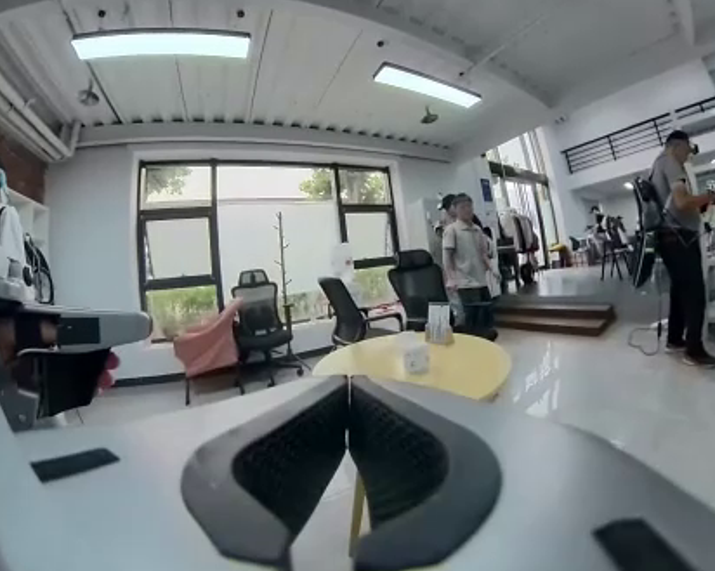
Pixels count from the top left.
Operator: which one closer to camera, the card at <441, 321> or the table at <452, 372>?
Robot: The table is closest.
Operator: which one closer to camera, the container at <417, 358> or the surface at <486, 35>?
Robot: The container at <417, 358> is closest.
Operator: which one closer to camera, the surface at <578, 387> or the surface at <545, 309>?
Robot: The surface at <578, 387> is closest.
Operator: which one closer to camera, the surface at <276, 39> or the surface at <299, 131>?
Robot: The surface at <276, 39> is closest.
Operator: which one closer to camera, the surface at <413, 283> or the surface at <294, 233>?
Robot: The surface at <413, 283> is closest.
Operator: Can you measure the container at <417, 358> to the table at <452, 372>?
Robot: About 0.11 meters, straight-line.
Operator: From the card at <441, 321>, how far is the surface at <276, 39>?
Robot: About 2.33 meters.
